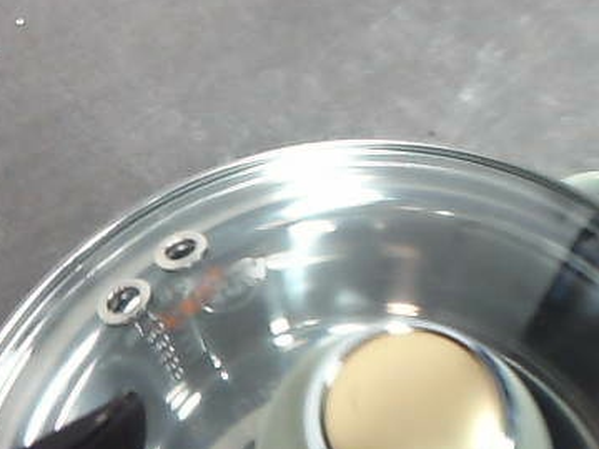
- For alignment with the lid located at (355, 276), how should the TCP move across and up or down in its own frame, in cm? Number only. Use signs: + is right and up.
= (-1.7, -3.6)
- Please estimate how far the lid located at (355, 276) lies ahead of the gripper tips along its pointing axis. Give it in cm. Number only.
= 15.5
